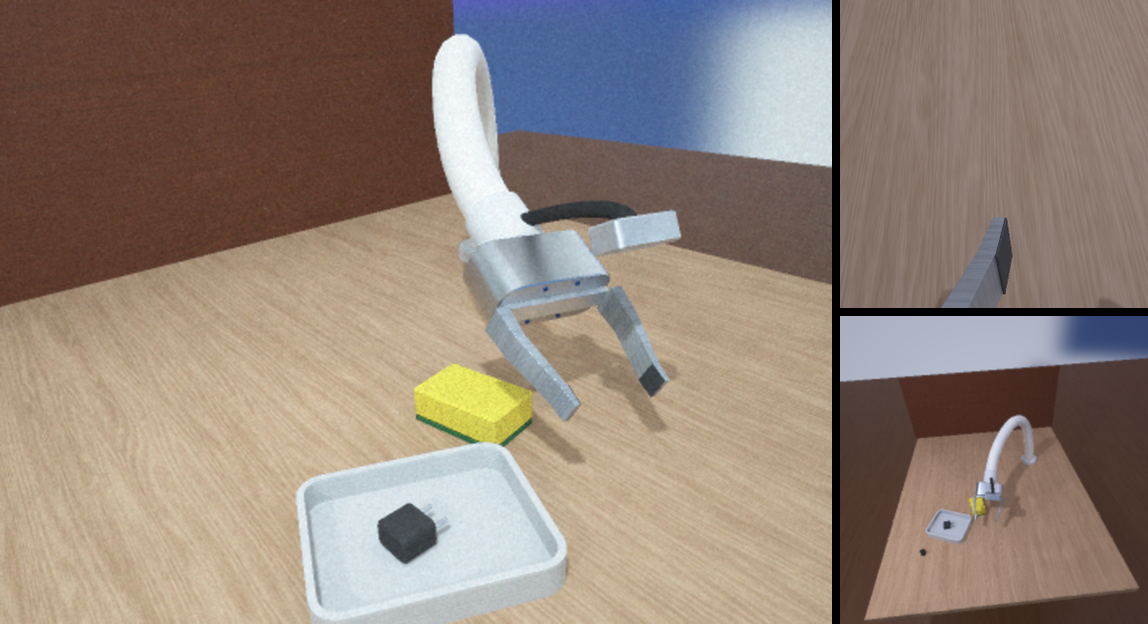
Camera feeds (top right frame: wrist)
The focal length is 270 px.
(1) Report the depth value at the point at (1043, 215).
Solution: The distance between the camera and the point at (1043, 215) comes out to 0.181 meters.
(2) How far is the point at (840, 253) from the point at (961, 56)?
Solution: The Euclidean distance from the point at (840, 253) to the point at (961, 56) measures 0.180 meters.
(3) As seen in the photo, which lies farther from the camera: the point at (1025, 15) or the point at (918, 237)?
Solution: Of the point at (1025, 15) and the point at (918, 237), the more distant from the viewpoint is the point at (1025, 15).
